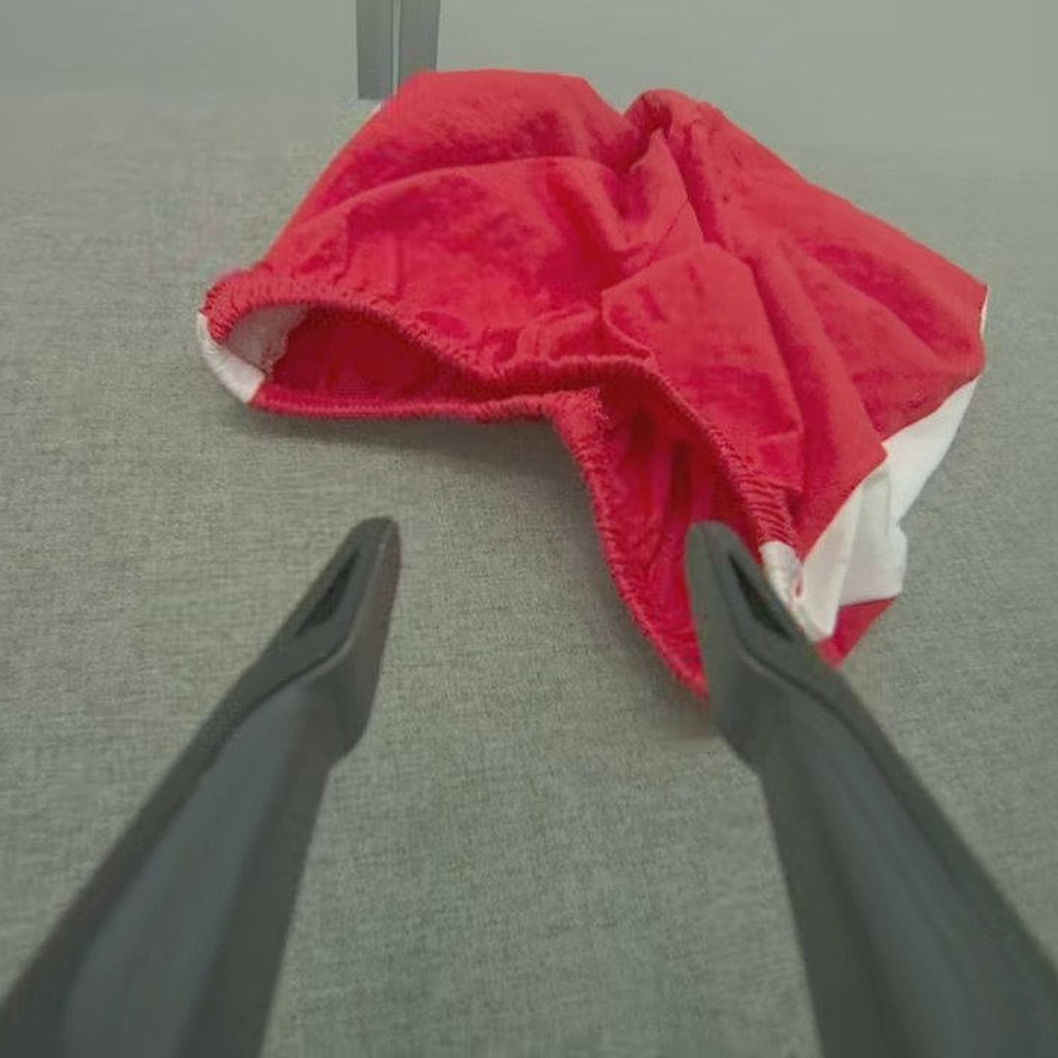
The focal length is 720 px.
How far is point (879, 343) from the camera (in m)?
0.239
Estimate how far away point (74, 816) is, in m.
0.144
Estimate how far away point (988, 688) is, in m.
0.195
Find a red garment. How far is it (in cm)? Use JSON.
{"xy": [563, 262], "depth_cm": 25.3}
